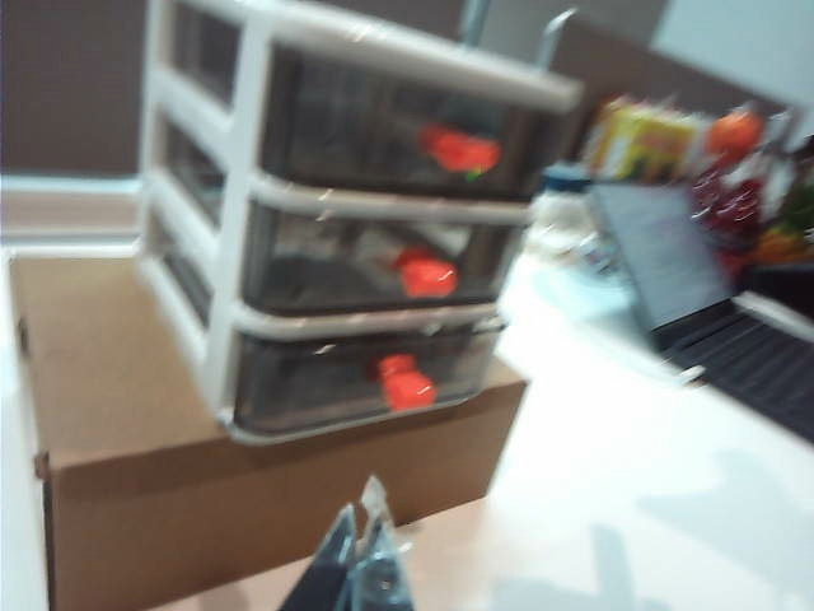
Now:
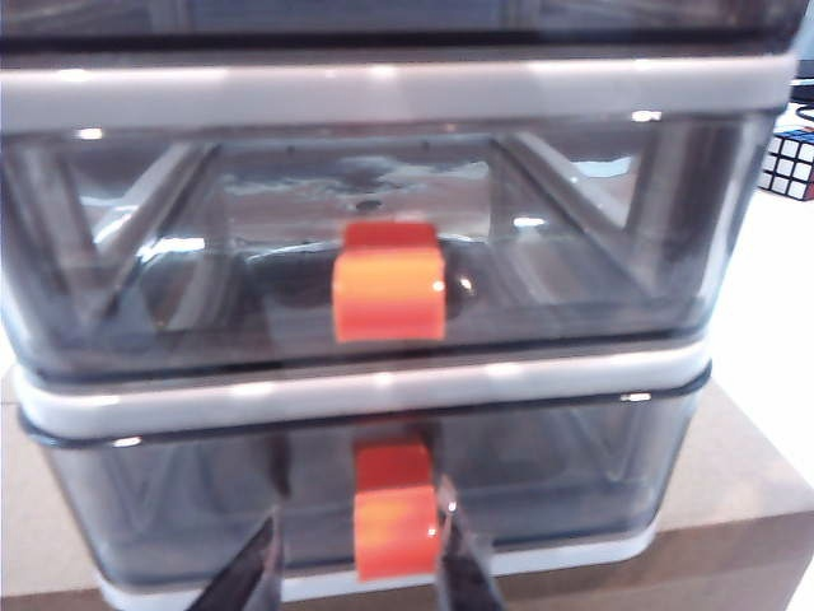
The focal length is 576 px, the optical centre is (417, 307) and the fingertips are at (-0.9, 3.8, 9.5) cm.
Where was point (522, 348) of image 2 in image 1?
[450, 304]
